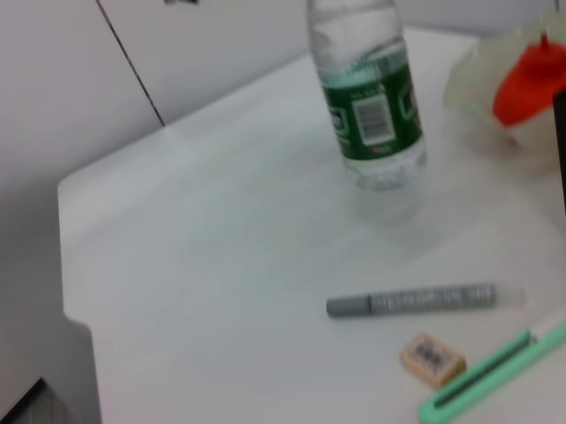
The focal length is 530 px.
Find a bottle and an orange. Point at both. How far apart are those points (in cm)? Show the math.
Bottle: at (367, 98), depth ≈ 37.1 cm
Orange: at (526, 79), depth ≈ 45.9 cm
Gap across the image ≈ 15.1 cm
Depth gap = 45.9 − 37.1 = 8.8 cm
Total distance = √(gap across the image² + depth gap²) = √(15.1² + 8.8²) = 17.5 cm
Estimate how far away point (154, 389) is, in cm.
39.1
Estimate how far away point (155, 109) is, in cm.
89.7
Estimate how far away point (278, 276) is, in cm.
44.9
